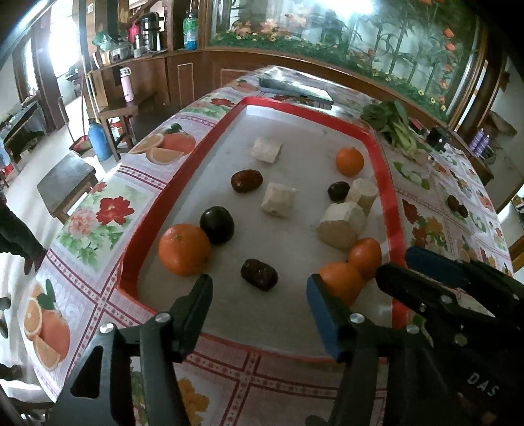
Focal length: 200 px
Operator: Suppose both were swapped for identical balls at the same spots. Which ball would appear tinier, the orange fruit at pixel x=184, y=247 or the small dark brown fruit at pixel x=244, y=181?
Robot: the small dark brown fruit
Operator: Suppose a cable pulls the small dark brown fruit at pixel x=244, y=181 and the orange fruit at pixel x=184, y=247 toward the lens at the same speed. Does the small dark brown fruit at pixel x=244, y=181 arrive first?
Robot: no
